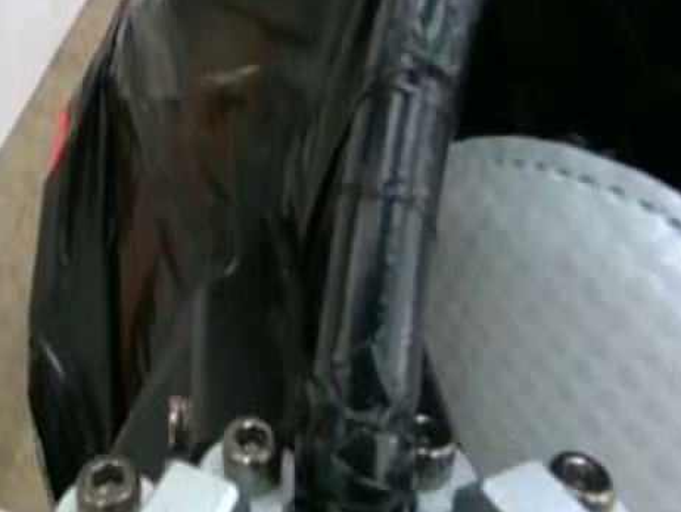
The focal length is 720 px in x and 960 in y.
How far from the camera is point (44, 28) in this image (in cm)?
60.6

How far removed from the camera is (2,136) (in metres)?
0.57

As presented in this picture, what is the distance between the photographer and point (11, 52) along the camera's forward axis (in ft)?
1.82

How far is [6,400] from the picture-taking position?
51.6 centimetres

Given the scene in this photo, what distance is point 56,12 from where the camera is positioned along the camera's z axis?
2.046 feet

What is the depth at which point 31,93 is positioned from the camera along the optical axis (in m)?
0.61

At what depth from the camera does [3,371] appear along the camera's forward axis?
0.53 m

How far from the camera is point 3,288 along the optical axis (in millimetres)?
554
